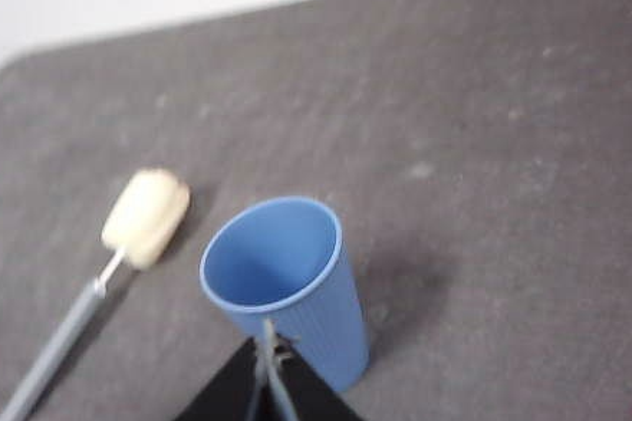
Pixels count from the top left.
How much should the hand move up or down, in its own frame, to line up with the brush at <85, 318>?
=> The gripper should go 181 mm down.
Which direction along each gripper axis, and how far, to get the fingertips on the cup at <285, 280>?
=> Shift 12 mm right, 109 mm down and 258 mm forward.
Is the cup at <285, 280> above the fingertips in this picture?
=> Yes.
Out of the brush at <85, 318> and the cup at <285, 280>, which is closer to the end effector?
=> The cup is the nearer one.
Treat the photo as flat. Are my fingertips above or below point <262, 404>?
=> The fingertips appear above point <262, 404> in the photo.
